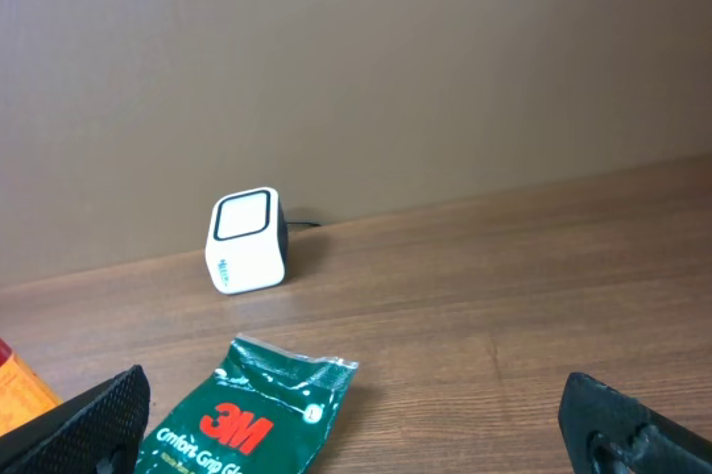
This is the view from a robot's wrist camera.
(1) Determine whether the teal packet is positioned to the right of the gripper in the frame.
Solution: No.
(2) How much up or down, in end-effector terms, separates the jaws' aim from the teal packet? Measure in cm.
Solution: 18cm down.
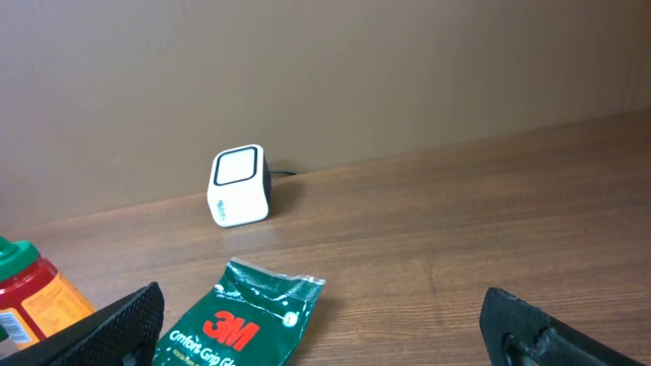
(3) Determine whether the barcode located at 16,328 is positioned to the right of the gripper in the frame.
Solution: No.
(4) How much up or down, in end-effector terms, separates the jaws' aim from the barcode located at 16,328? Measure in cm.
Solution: 12cm down.
